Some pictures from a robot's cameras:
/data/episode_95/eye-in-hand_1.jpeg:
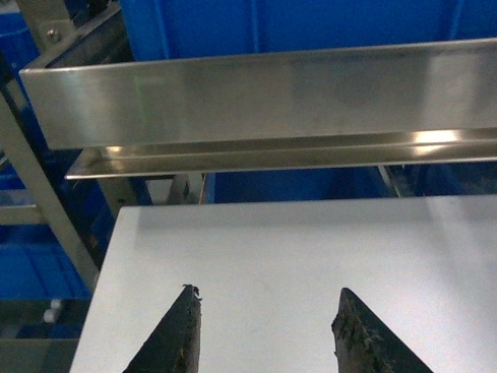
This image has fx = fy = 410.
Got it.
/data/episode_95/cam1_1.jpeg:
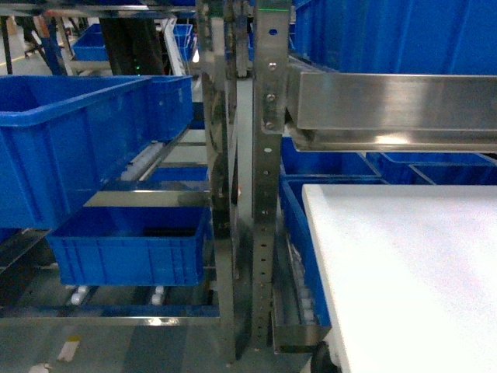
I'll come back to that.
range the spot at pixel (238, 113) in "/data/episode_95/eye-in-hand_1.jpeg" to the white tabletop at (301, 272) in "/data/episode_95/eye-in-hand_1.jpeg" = 6.3 in
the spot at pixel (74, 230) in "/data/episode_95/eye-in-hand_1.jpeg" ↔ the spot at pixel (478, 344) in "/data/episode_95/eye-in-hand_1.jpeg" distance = 20.7 in
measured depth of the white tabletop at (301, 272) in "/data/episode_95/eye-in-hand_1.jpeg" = 14.9 in
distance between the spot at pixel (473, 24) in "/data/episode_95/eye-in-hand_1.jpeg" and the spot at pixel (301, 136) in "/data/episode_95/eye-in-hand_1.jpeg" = 5.8 in
